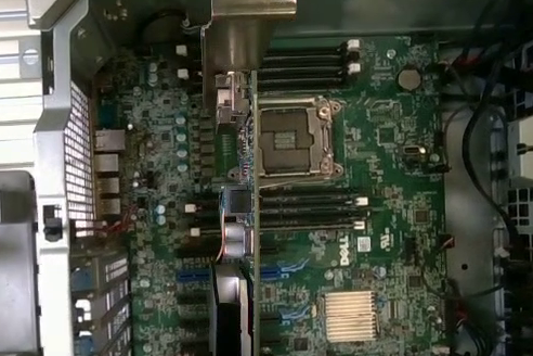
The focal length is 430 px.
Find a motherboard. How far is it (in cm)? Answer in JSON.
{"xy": [340, 170], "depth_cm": 37.8}
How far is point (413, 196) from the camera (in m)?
0.38
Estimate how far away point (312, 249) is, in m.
0.38
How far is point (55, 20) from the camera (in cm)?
24.4
